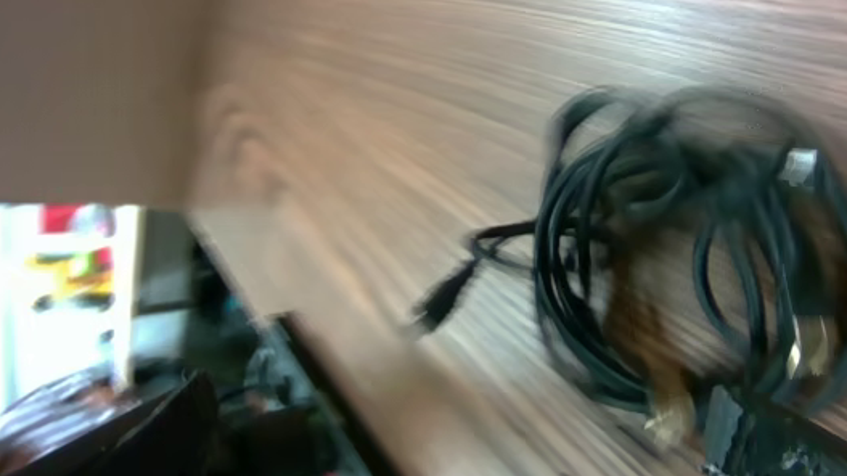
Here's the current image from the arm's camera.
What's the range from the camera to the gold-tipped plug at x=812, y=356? 18.1cm
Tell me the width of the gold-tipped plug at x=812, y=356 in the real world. 1.4cm
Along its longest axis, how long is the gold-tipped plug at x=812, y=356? 2.1cm
